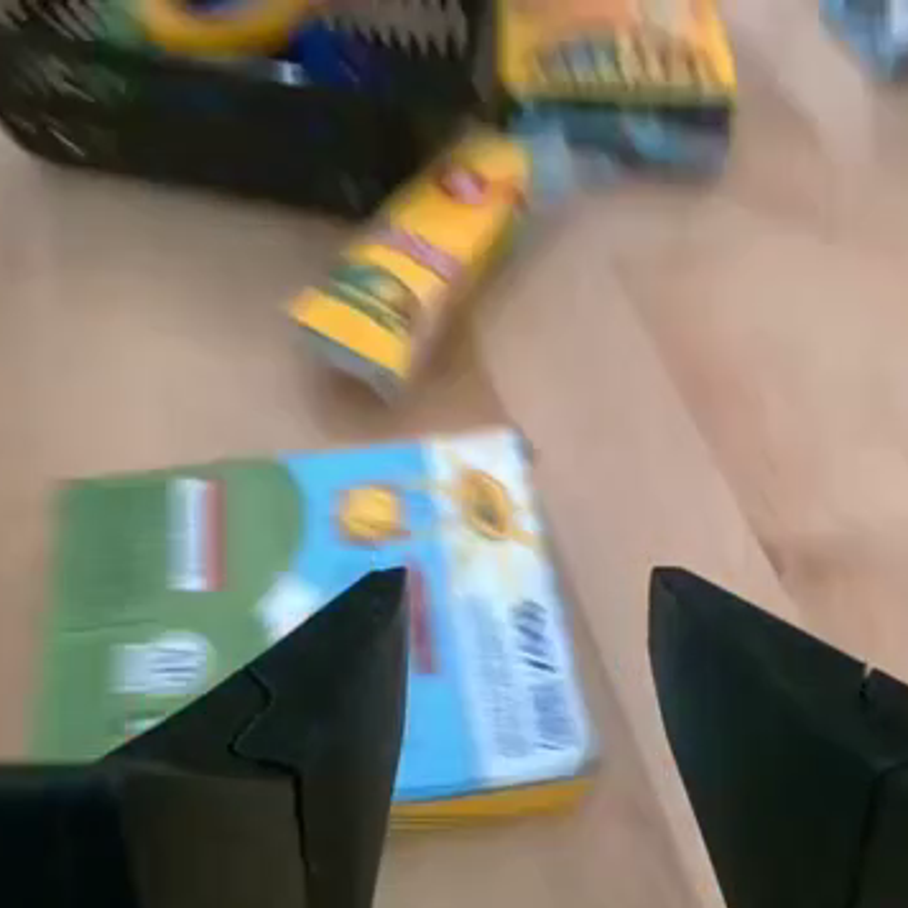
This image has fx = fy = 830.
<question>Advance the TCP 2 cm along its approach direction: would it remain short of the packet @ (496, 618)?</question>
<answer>yes</answer>
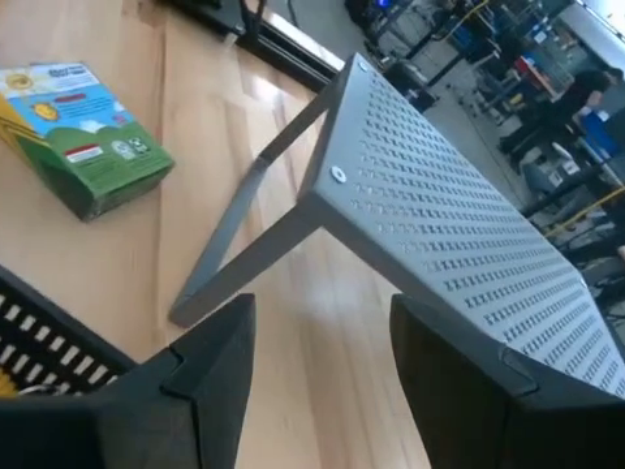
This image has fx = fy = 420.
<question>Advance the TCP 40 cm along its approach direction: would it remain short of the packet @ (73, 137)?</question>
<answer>no</answer>
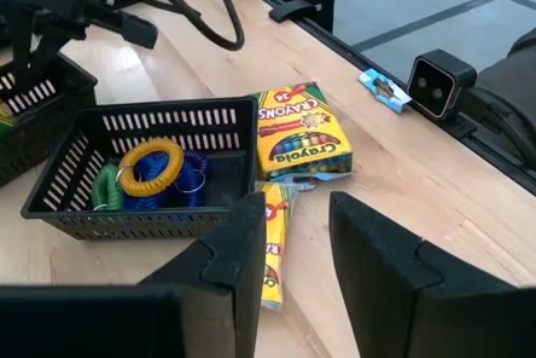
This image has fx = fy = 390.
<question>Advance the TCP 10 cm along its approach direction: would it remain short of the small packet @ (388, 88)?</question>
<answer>yes</answer>
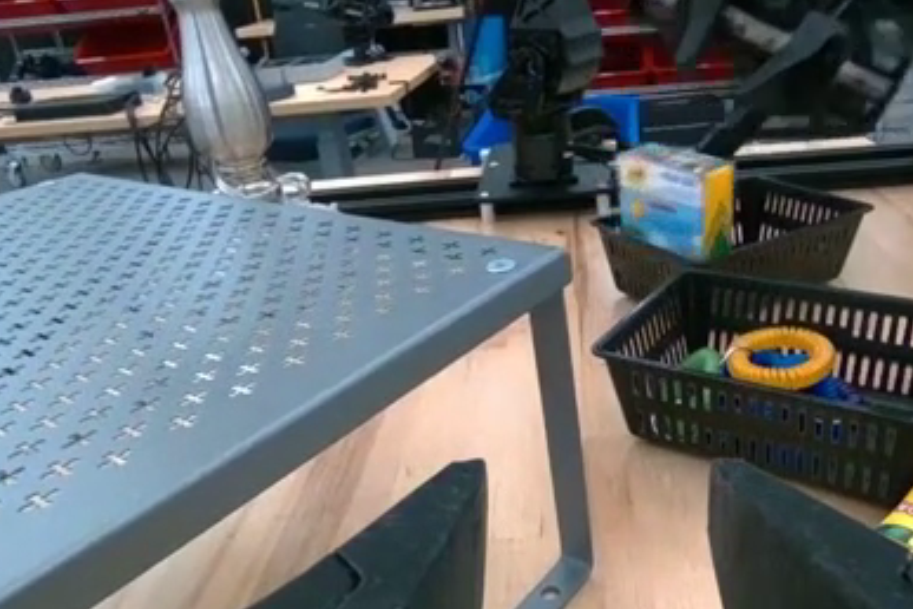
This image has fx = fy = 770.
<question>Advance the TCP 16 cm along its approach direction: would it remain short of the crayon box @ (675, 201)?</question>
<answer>yes</answer>
